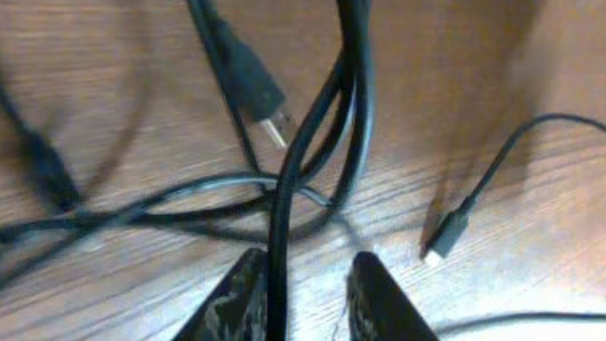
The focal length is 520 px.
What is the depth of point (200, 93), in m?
0.180
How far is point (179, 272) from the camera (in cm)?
17.8
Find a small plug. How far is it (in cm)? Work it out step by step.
Pixel: (453, 226)
Edge pixels: (426, 264), (462, 213)
Apparent size = √((462 − 426)² + (264 − 213)²) = 62 px
Actual size ≈ 3.4 cm
Depth = focal length × actual size / apparent size = 520 × 3.4 / 62 = 28.5 cm
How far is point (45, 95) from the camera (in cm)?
14.7
